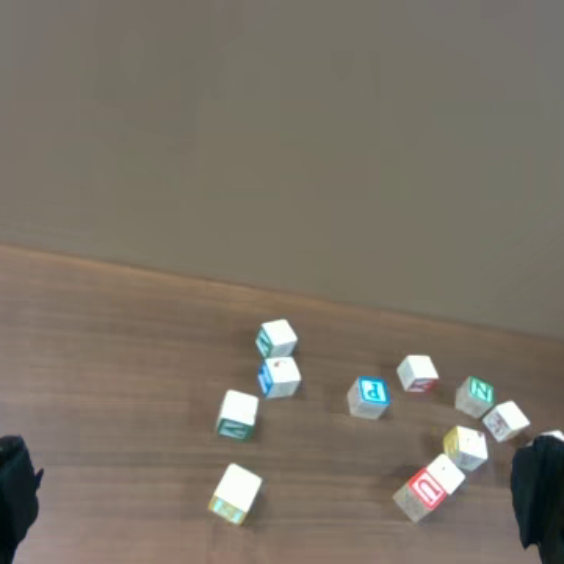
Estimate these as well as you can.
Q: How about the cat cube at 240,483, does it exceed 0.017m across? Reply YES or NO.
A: YES
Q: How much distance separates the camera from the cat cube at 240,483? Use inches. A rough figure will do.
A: 16
